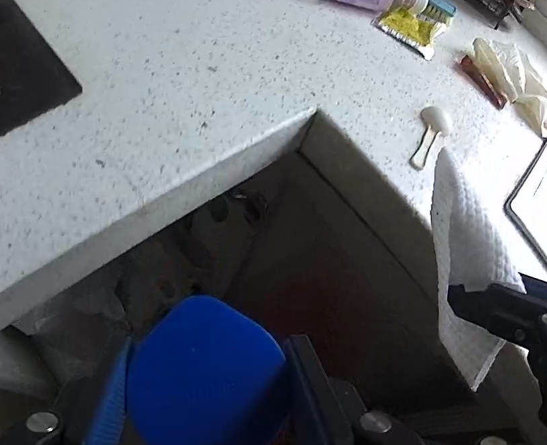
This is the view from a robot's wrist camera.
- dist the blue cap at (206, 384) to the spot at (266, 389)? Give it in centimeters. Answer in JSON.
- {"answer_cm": 1.5}
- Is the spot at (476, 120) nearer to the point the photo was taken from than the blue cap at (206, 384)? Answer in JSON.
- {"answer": false}
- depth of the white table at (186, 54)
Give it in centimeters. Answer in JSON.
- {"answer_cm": 29.2}
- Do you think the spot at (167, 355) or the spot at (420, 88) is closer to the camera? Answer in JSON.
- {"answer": "spot at (167, 355)"}
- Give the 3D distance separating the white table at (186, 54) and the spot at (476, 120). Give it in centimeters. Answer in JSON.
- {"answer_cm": 27.0}
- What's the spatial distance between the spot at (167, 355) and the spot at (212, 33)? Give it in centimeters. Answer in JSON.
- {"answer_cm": 28.6}
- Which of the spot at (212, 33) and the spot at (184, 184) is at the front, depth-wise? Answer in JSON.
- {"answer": "spot at (184, 184)"}
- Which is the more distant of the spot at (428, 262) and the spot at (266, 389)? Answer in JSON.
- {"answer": "spot at (428, 262)"}
